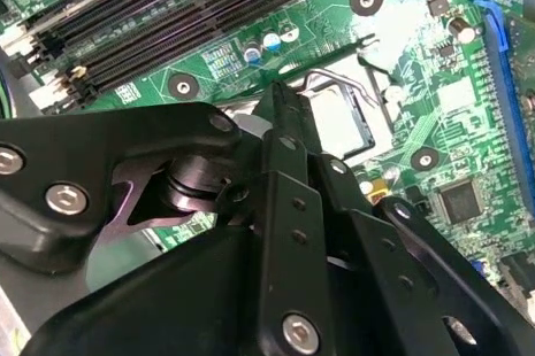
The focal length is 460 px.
### Check whether the width of the chip located at x=459, y=199 is under 4cm.
1. No
2. Yes
2

### I'd like the distance from the camera to the chip located at x=459, y=199.
1. 20cm
2. 12cm
1

